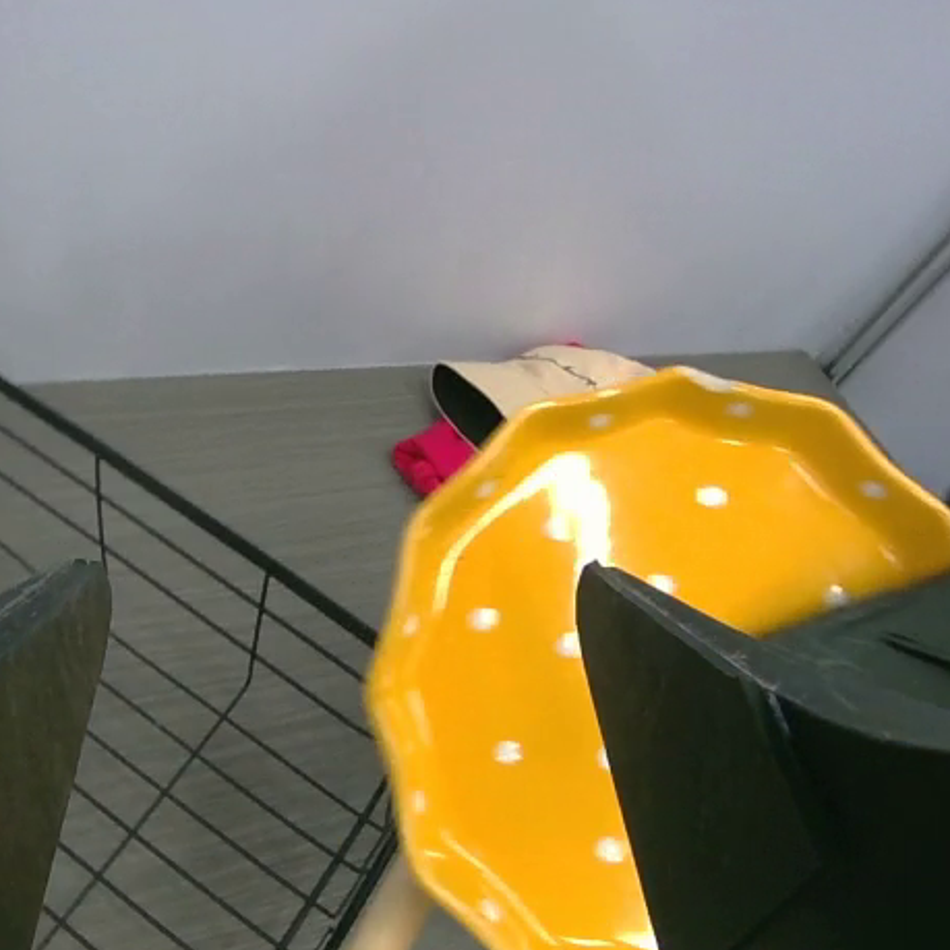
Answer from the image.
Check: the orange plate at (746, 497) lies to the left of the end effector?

no

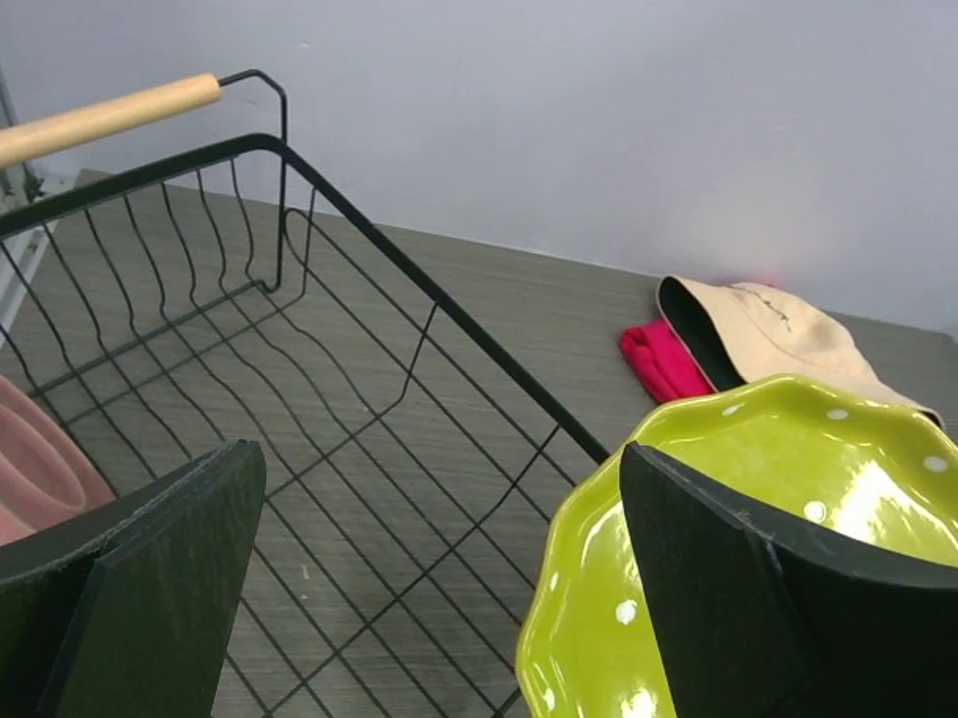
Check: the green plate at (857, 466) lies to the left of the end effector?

no

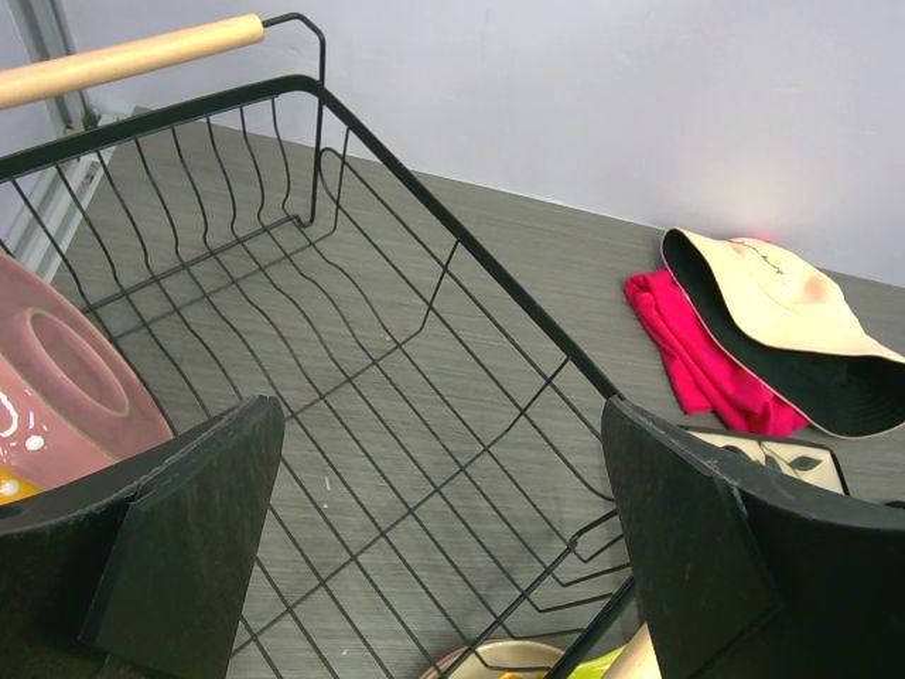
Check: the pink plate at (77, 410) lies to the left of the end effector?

yes

